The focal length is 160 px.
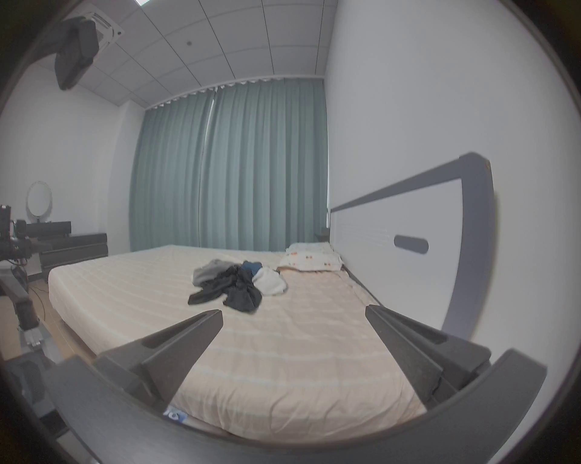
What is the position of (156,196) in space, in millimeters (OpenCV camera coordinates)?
(-2105, -568, 1982)

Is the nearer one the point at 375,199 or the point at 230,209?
the point at 375,199

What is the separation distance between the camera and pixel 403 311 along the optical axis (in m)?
0.36

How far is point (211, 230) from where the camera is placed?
1.98 metres

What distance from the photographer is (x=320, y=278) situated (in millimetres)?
866

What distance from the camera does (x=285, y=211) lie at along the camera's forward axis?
1933 millimetres

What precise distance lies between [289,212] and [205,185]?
3.974 feet

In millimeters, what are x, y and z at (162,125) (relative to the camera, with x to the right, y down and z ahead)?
(-2196, -1838, 1891)

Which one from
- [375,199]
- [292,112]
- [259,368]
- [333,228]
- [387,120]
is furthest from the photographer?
[292,112]

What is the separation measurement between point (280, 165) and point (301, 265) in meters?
1.40

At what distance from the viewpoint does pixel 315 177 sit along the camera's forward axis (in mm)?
1894

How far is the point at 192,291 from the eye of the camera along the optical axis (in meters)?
0.62

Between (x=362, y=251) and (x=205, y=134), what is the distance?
8.108ft

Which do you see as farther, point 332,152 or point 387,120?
point 332,152

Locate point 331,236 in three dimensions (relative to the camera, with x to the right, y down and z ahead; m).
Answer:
(0.403, 0.041, 1.486)

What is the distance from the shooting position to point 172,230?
2.01 metres

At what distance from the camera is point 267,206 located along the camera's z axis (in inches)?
76.03

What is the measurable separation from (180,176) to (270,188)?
1403mm

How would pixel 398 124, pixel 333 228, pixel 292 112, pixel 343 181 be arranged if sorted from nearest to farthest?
pixel 398 124
pixel 343 181
pixel 333 228
pixel 292 112

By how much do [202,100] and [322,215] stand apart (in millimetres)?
2640

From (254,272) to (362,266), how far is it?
528 mm

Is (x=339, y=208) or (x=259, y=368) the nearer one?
(x=259, y=368)

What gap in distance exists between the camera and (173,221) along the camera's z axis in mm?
1998
